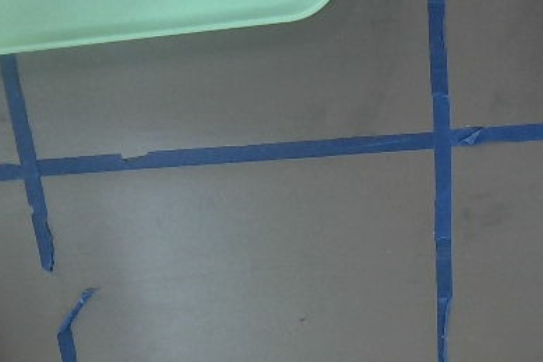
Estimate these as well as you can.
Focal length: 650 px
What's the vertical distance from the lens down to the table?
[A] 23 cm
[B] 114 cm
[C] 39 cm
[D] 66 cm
[C]
